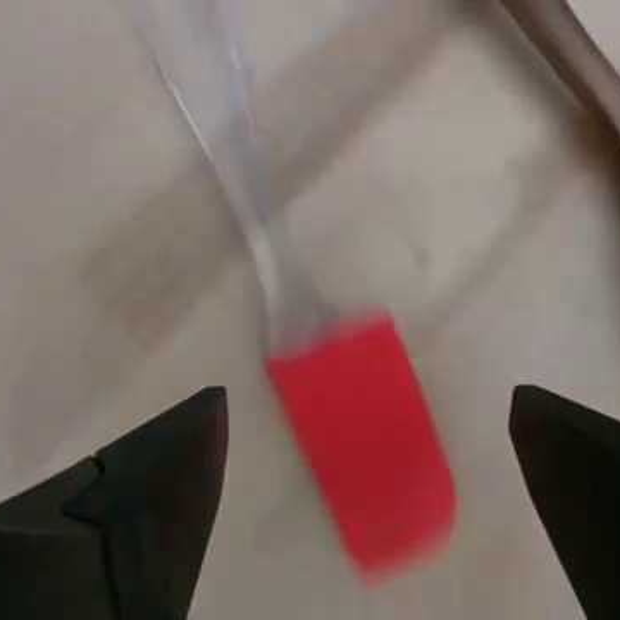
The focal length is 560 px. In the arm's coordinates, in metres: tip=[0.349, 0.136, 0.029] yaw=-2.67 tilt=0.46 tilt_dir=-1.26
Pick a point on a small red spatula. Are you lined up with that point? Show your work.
Small red spatula: at (364, 438)
Where the gripper would land: (347, 400)
Gap right in the image ≈ 0.004 m
Gap up in the image ≈ -0.010 m
Image right, in the arm's axes = (cos(yaw), sin(yaw)) = (cos(-2.67), sin(-2.67)) = (-0.891, -0.454)
Image up, in the arm's axes = (-sin(yaw), cos(yaw)) = (0.454, -0.891)
Move = gap right · image right + gap up · image up = 0.004 · (-0.891, -0.454) + (-0.010) · (0.454, -0.891) = (-0.008, 0.007) m
New position = tip + move = (0.349, 0.136) + (-0.008, 0.007) = (0.341, 0.143) m
Distance to move = √((-0.008)² + 0.007²) = 0.011 m
Lined up (within 0.02 m)? 0.011 < 0.02, so yes
